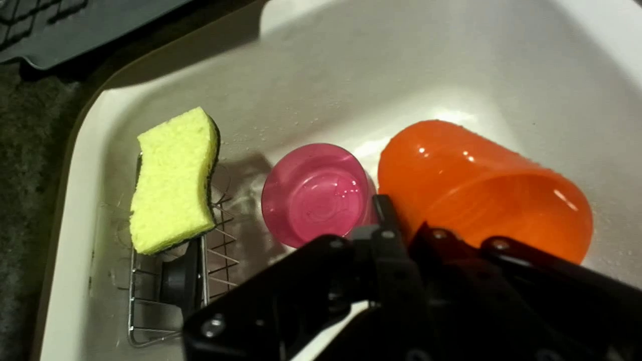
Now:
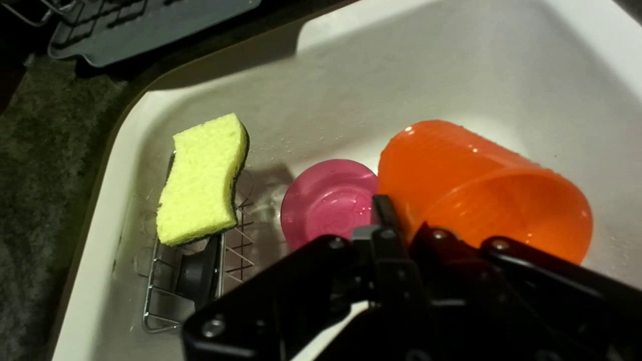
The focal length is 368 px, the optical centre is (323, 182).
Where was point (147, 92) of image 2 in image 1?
[103, 92]
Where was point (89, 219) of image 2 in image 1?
[55, 237]
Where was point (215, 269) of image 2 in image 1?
[199, 275]
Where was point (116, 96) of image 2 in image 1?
[69, 99]
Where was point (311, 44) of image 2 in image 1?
[275, 26]
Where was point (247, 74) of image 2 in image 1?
[209, 63]
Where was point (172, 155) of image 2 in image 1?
[139, 158]
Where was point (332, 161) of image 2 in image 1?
[309, 146]
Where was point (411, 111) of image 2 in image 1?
[384, 87]
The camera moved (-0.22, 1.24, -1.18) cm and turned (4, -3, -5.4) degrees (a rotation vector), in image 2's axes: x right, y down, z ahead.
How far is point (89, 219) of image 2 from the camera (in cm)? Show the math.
Match in image 1: (55, 237)
Lens distortion: small
Corrected for the turn = (55, 237) rotated by (-4, 3, 5.4) degrees = (76, 237)
Disparity in y = 237 - 219 = 18 px
Pixels from centre = 237 - 182 = 55 px
Depth = (focal length · move down - pixels from centre · move ahead) / disparity = (368 · 1.24 - 55 · (-1.18)) / 18 = (456.32 - (-64.9)) / 18 = 521.22 / 18 = 29.0 cm
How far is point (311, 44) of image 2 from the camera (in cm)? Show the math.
Match in image 1: (275, 26)
Lens distortion: small
Corrected for the turn = (275, 26) rotated by (-4, 3, 5.4) degrees = (309, 53)
Disparity in y = 53 - 44 = 9 px, too small to triangulate
Depth by eye ≈ 35.7 cm
